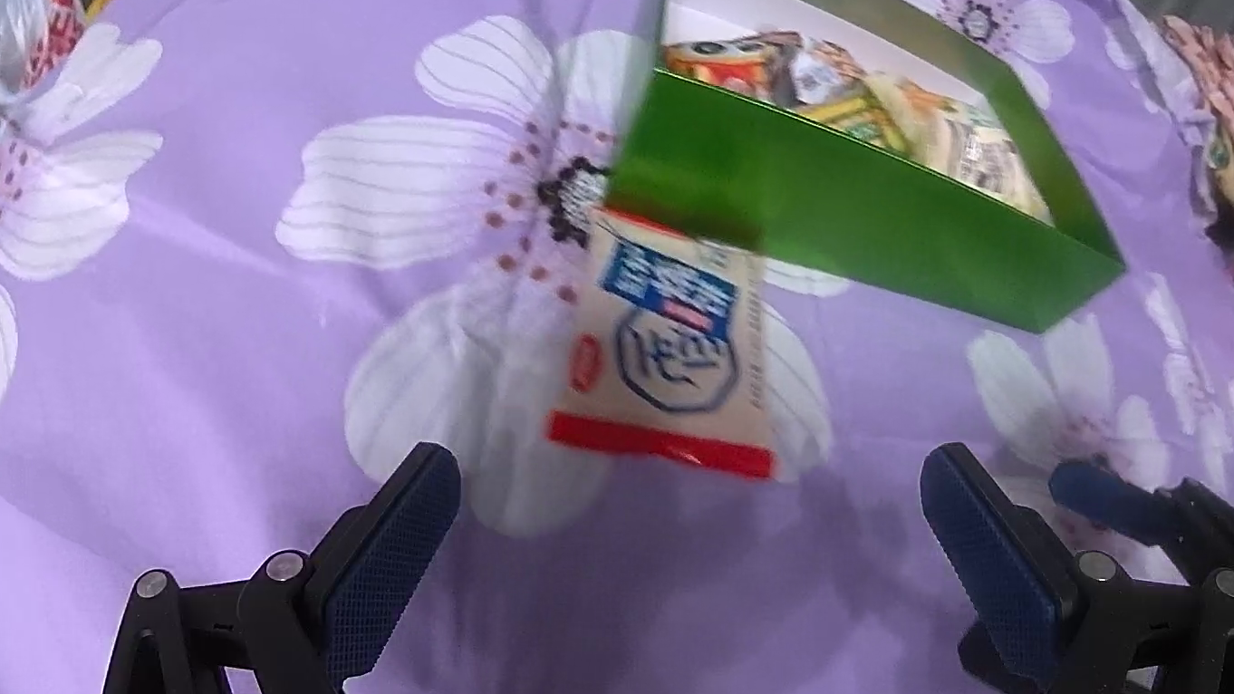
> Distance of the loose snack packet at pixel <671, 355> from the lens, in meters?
Roughly 0.172 m.
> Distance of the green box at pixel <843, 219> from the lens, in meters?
Roughly 0.210 m.
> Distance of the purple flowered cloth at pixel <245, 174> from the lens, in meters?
Roughly 0.150 m.
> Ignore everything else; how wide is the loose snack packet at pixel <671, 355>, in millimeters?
64 mm, roughly.
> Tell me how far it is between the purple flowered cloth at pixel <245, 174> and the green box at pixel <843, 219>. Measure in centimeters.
About 22.7 cm apart.
